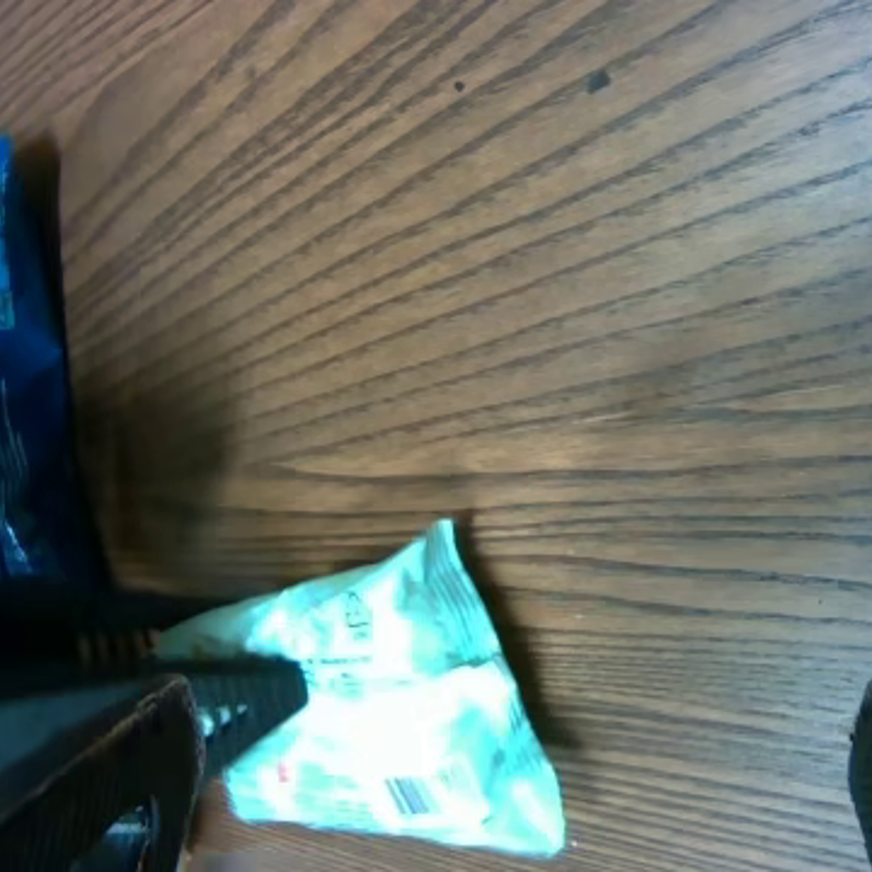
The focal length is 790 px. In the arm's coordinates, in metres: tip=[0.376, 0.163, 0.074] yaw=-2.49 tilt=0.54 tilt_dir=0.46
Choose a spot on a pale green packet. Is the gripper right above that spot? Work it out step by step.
Pale green packet: pixel (408, 759)
Going straight down, the gripper lands at: (726, 488)
Error right in the image: about -0.073 m
Error up in the image: about -0.087 m
Image right, in the arm's axes = (cos(yaw), sin(yaw)) = (cos(-2.49), sin(-2.49)) = (-0.795, -0.606)
Image up, in the arm's axes = (-sin(yaw), cos(yaw)) = (0.606, -0.795)
Move = error right * image right + error up * image up = -0.073 * (-0.795, -0.606) + (-0.087) * (0.606, -0.795) = (0.005, 0.113) m
Target = tip + move = (0.376, 0.163) + (0.005, 0.113) = (0.381, 0.276) m
Length of the move = sqrt(0.005^2 + 0.113^2) = 0.113 m
Lined up (within 0.02 m)? 0.113 >= 0.02, so no
